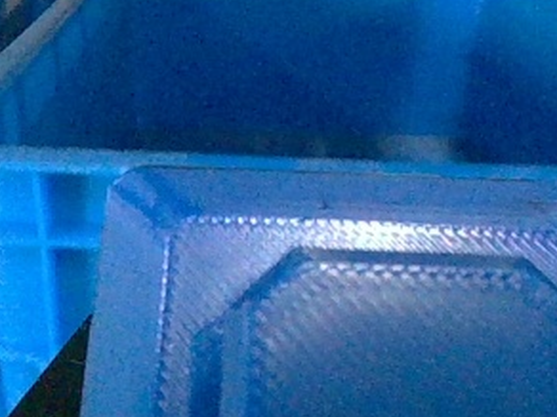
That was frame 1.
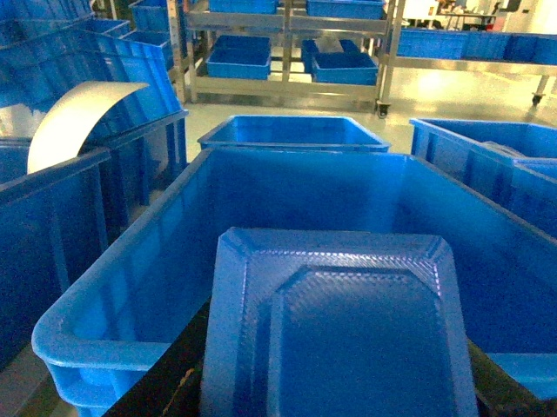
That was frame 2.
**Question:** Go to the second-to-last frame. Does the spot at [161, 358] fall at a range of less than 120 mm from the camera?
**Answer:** Yes.

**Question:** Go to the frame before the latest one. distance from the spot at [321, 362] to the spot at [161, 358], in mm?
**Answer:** Just about 13 mm.

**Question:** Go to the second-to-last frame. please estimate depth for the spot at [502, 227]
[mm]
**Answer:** I'd say 65 mm.

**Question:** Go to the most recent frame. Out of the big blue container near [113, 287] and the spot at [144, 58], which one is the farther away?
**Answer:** Probably the spot at [144, 58].

